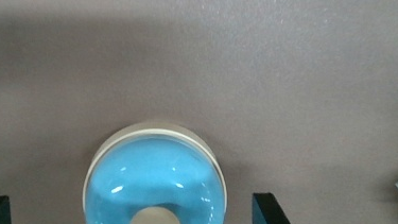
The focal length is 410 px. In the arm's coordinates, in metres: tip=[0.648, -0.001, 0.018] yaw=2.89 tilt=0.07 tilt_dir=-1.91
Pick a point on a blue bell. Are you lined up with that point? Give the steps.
Blue bell: at (154, 217)
Going straight down, the gripper lands at: (131, 202)
Error right in the image: about 0.009 m
Error up in the image: about 0.000 m
Image right, in the arm's axes = (cos(yaw), sin(yaw)) = (cos(2.89), sin(2.89)) = (-0.969, 0.249)
Image up, in the arm's axes = (-sin(yaw), cos(yaw)) = (-0.249, -0.969)
Move = error right * image right + error up * image up = 0.009 * (-0.969, 0.249) + 0.000 * (-0.249, -0.969) = (-0.009, 0.002) m
Goal = tip + move = (0.648, -0.001) + (-0.009, 0.002) = (0.639, 0.001) m
Length of the move = sqrt((-0.009)^2 + 0.002^2) = 0.009 m
Lined up (within 0.02 m)? 0.009 < 0.02, so yes
